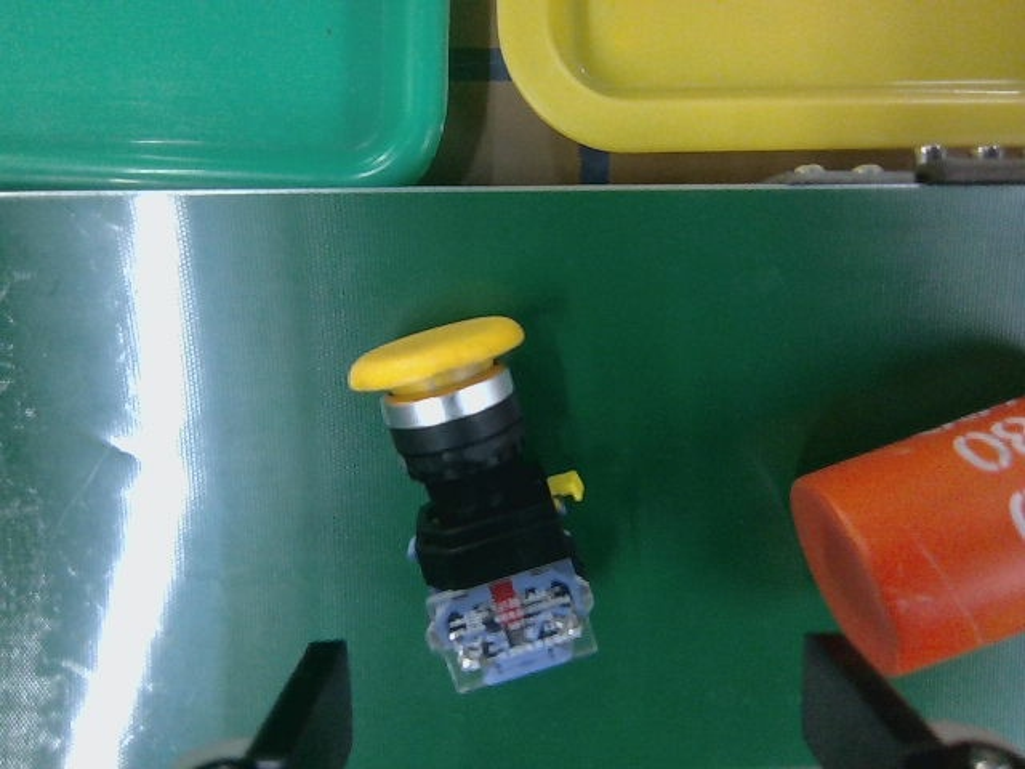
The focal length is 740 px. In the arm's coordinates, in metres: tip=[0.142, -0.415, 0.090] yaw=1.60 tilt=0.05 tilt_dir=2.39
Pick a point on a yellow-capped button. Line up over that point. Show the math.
Yellow-capped button: at (478, 499)
Spot straight below the gripper: (569, 649)
Offset right in the picture: about -0.019 m
Offset up in the picture: about 0.034 m
Picture right, in the arm's axes = (cos(yaw), sin(yaw)) = (cos(1.60), sin(1.60)) = (-0.029, 1.000)
Picture up, in the arm's axes = (-sin(yaw), cos(yaw)) = (-1.000, -0.029)
Move = offset right * picture right + offset up * picture up = -0.019 * (-0.029, 1.000) + 0.034 * (-1.000, -0.029) = (-0.033, -0.020) m
Target = tip + move = (0.142, -0.415) + (-0.033, -0.020) = (0.109, -0.435) m
Length of the move = sqrt((-0.033)^2 + (-0.020)^2) = 0.039 m
Already lined up (within 0.02 m)? 0.039 >= 0.02, so no
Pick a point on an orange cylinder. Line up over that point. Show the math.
Orange cylinder: at (929, 547)
Spot straight below the gripper: (569, 649)
Offset right in the picture: about 0.069 m
Offset up in the picture: about 0.026 m
Picture right, in the arm's axes = (cos(yaw), sin(yaw)) = (cos(1.60), sin(1.60)) = (-0.029, 1.000)
Picture up, in the arm's axes = (-sin(yaw), cos(yaw)) = (-1.000, -0.029)
Move = offset right * picture right + offset up * picture up = 0.069 * (-0.029, 1.000) + 0.026 * (-1.000, -0.029) = (-0.028, 0.068) m
Target = tip + move = (0.142, -0.415) + (-0.028, 0.068) = (0.114, -0.347) m
Length of the move = sqrt((-0.028)^2 + 0.068^2) = 0.074 m
Already lined up (within 0.02 m)? 0.074 >= 0.02, so no
